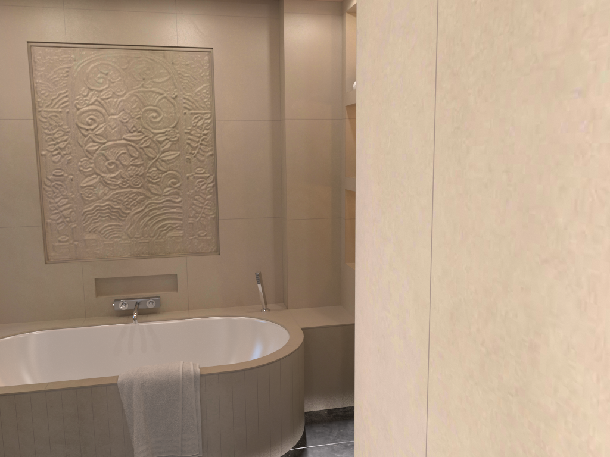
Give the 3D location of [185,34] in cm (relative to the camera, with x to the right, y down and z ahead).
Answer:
(-74, -120, 326)

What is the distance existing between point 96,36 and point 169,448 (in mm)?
2364

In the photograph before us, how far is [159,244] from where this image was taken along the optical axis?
3430 mm

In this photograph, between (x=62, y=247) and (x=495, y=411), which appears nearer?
(x=495, y=411)

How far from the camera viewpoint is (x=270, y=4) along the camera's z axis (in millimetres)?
3350

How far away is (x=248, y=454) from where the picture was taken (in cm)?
262

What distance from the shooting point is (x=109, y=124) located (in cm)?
326

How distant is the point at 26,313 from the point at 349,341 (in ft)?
6.58

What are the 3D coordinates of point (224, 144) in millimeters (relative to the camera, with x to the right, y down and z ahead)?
(-517, -540, 3409)

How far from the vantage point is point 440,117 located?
42 cm

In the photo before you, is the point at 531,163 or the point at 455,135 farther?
the point at 455,135

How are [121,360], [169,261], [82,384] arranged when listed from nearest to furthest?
[82,384] → [121,360] → [169,261]

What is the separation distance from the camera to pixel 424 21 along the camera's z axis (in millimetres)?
444

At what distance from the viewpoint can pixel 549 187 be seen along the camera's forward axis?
0.30 m

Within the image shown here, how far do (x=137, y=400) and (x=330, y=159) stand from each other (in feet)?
6.09

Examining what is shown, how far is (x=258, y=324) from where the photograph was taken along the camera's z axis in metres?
3.34

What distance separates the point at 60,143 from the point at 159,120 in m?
0.61

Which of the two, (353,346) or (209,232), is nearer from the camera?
(353,346)

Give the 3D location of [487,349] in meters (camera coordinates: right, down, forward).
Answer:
(0.13, 0.08, 0.37)

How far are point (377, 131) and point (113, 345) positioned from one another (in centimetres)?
306

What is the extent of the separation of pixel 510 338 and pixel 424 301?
13 centimetres

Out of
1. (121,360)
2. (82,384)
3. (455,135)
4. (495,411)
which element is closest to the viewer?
(495,411)

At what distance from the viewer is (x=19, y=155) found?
3.15 meters
